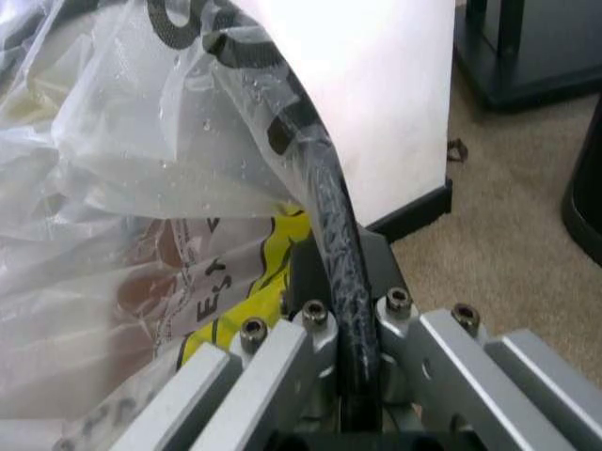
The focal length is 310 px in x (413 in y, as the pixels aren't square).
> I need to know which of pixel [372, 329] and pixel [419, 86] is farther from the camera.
pixel [419, 86]
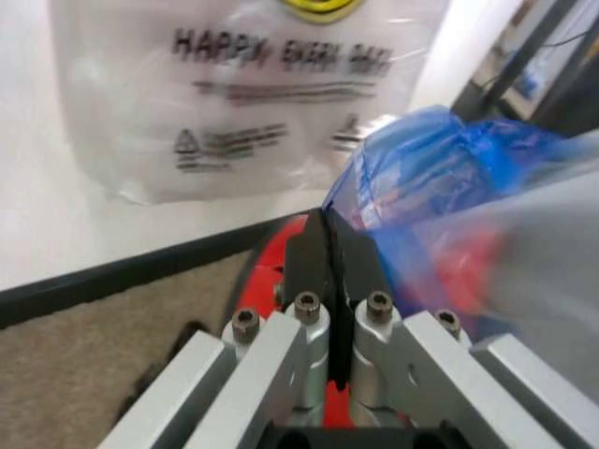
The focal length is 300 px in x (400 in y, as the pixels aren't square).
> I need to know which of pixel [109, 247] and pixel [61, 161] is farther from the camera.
pixel [109, 247]
